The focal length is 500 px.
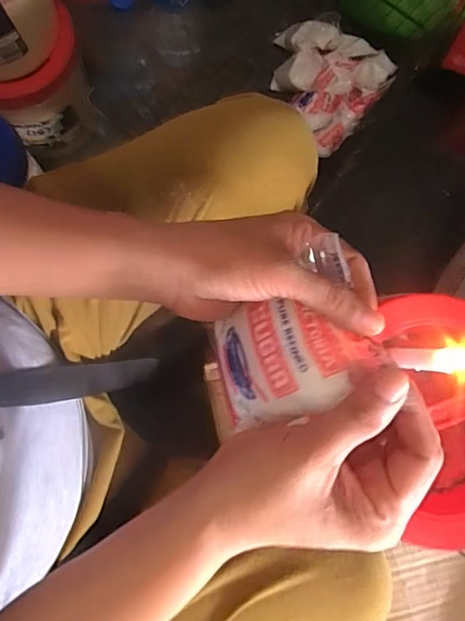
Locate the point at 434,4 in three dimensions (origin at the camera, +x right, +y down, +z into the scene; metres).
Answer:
(0.295, -0.455, 0.660)

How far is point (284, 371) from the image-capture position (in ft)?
0.838

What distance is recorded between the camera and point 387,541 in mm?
243

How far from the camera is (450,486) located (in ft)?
1.270

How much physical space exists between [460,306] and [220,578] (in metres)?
0.276

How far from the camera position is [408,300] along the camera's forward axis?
0.362m

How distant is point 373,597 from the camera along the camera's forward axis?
0.464 meters

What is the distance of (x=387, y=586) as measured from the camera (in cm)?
46.7

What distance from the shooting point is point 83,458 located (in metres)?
0.411

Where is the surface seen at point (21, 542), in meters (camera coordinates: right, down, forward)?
(-0.138, 0.140, 0.353)

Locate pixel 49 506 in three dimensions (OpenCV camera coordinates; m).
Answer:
(-0.128, 0.125, 0.372)

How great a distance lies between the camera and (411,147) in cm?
77.5

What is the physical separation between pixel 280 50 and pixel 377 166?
0.270 metres

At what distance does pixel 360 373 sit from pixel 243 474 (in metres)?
0.071

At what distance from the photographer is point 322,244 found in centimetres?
26.1
